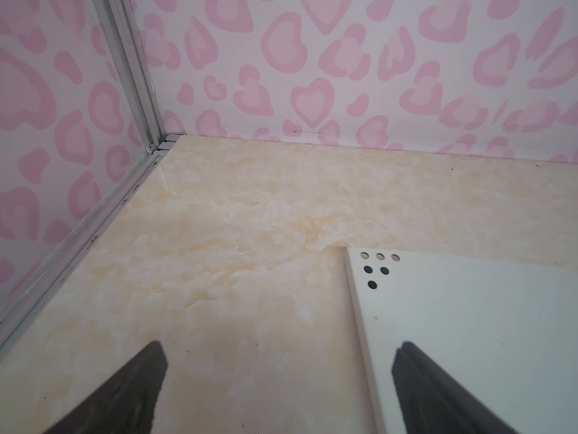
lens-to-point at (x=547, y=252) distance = 281 mm
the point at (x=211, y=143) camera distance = 409 mm
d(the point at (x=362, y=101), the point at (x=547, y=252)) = 301 mm
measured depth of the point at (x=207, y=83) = 405 mm
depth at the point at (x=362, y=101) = 412 mm
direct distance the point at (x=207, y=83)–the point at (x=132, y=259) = 302 mm
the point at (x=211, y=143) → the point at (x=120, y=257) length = 233 mm
